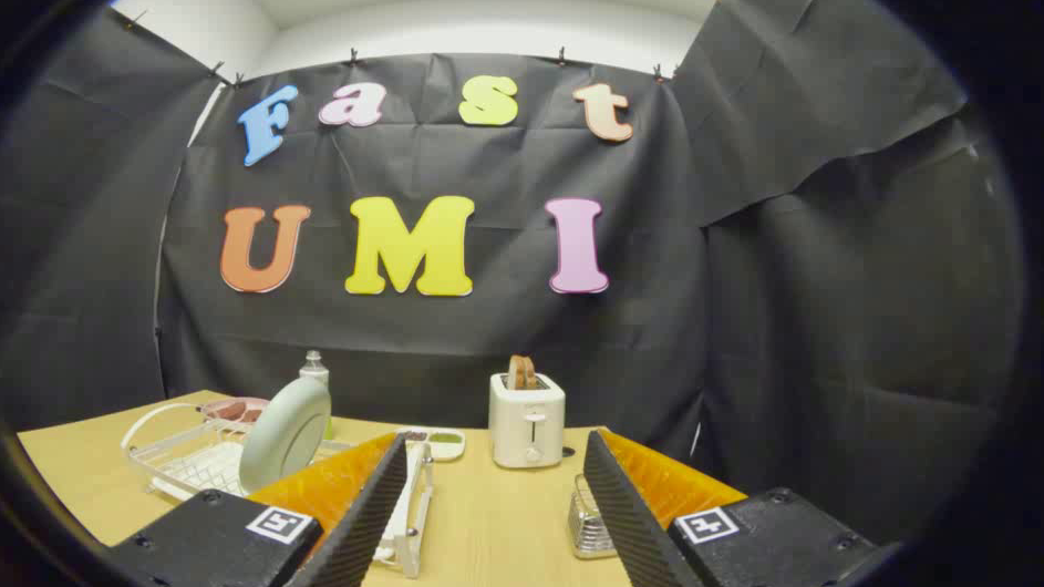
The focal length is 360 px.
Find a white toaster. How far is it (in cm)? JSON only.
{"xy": [527, 420], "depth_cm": 56.8}
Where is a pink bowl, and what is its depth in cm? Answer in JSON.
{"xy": [235, 408], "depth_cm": 62.4}
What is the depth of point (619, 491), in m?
0.095
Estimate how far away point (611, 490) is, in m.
0.102
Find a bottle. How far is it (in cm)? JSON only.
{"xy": [316, 369], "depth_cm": 65.0}
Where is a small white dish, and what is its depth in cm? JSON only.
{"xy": [444, 442], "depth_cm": 66.0}
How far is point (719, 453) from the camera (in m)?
0.778
